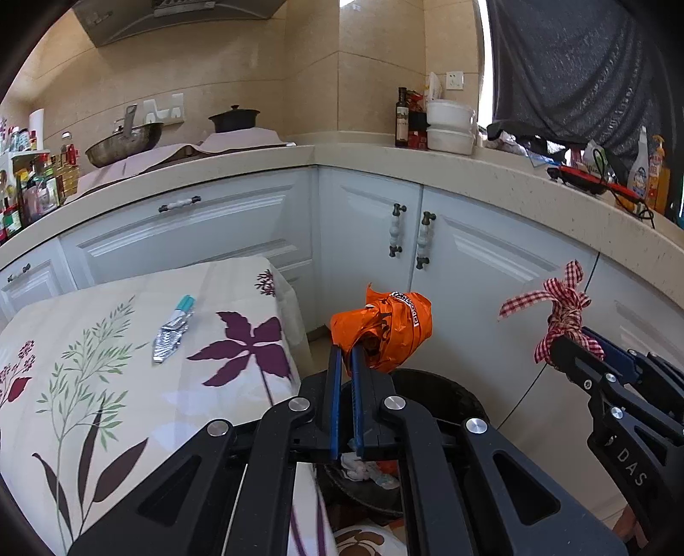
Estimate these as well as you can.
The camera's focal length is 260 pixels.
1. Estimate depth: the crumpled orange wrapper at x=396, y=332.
Approximately 0.111 meters.
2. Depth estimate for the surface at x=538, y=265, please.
Maybe 0.315 meters.
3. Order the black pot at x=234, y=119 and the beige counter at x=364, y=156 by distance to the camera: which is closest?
The nearer one is the beige counter.
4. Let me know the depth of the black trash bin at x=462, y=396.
0.390 meters, roughly.
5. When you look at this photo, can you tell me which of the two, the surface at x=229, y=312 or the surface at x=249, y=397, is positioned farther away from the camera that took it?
The surface at x=229, y=312, I'd say.
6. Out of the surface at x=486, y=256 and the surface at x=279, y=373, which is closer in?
The nearer one is the surface at x=279, y=373.
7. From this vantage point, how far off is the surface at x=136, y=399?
Maybe 0.176 meters.
